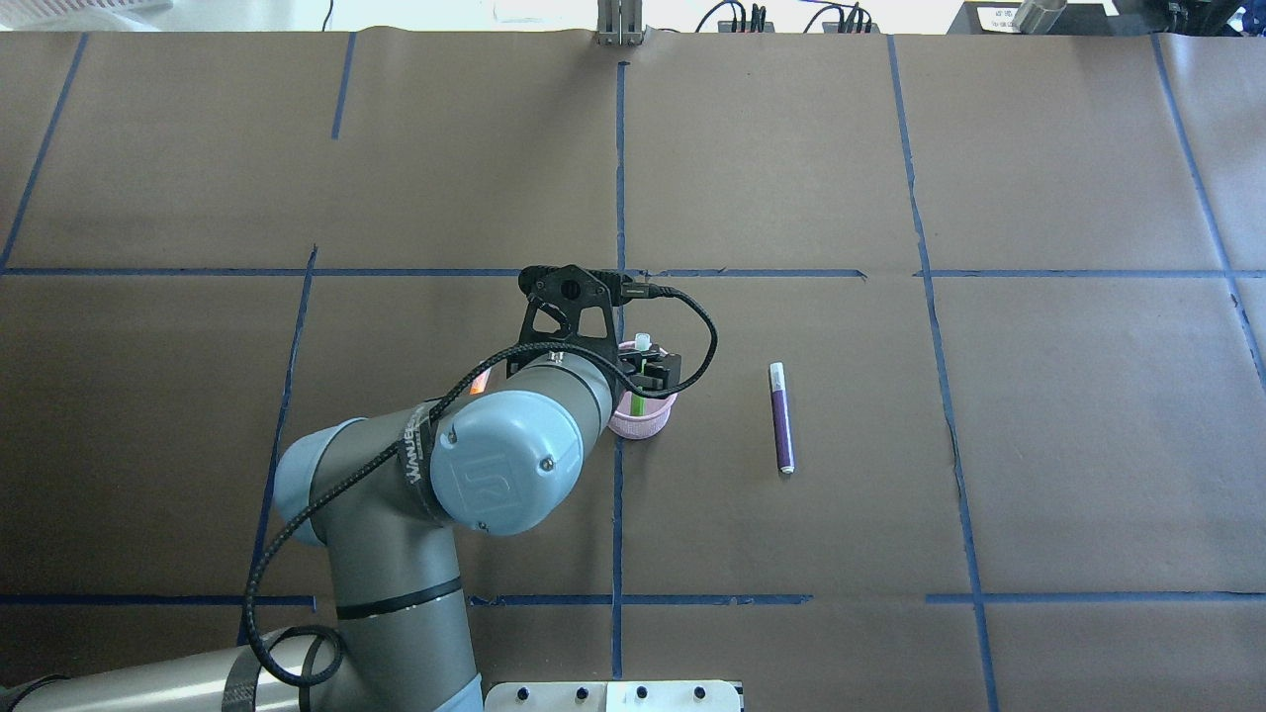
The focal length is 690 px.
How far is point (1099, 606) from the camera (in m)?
0.759
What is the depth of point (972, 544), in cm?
78.2
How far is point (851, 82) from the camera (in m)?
1.014
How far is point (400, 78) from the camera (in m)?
1.004
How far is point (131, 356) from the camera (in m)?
0.851
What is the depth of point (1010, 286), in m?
0.896
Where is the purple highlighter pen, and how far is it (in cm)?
(777, 371), 85.2 cm
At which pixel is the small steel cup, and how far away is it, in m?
(1034, 17), 1.075 m
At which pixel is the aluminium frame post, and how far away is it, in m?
(619, 23), 0.992 m
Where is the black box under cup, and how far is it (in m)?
(1079, 18), 1.105 m
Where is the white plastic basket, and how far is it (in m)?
(21, 15), 1.142 m
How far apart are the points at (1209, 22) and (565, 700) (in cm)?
143.5
